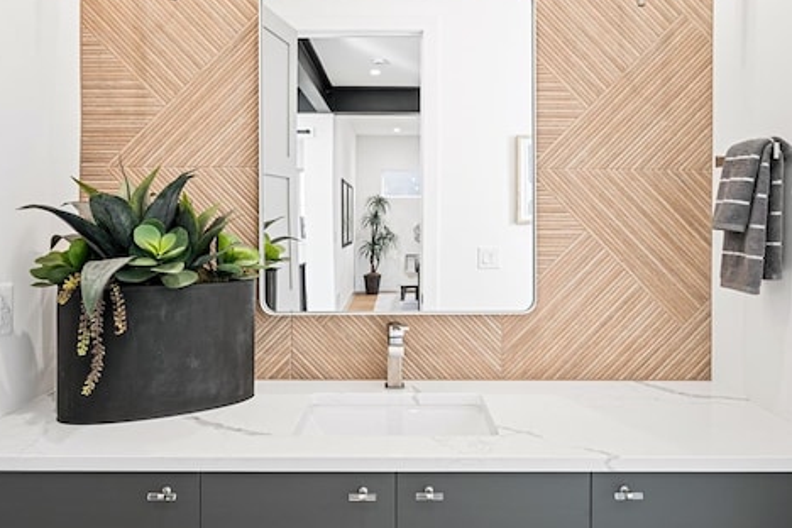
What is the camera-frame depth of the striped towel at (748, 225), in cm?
153.4
